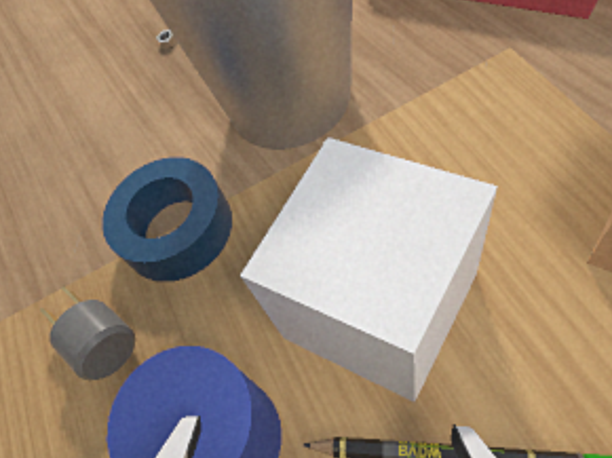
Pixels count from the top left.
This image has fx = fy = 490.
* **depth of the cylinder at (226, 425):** 142 mm.
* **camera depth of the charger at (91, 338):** 181 mm.
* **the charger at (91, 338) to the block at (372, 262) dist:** 113 mm.
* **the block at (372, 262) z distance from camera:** 142 mm.
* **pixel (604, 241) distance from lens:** 173 mm.
